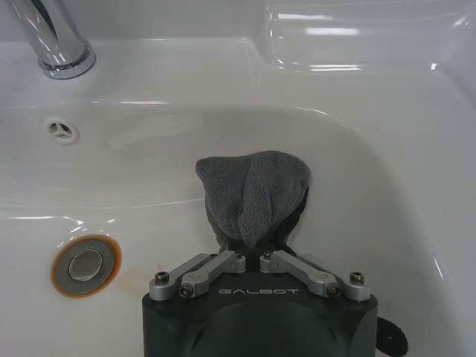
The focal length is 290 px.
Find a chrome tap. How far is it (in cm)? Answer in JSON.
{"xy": [65, 53], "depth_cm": 25.4}
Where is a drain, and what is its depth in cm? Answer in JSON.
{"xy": [88, 263], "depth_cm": 29.5}
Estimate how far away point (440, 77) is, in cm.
25.2
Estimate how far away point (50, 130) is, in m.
0.262
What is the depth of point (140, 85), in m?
0.259
